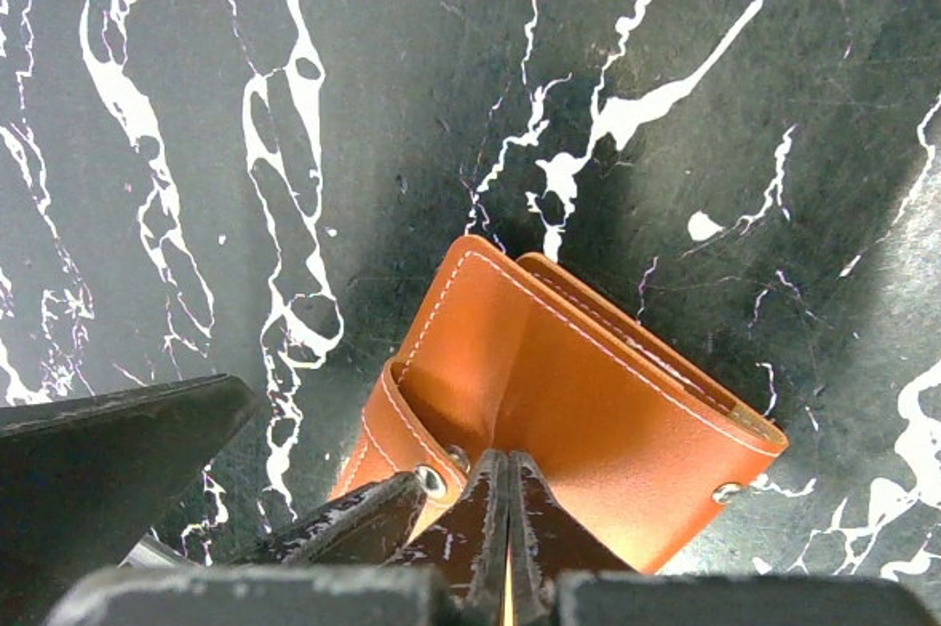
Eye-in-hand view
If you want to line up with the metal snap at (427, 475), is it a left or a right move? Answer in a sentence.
Aligning the TCP with the metal snap at (427, 475) requires a shift to the left.

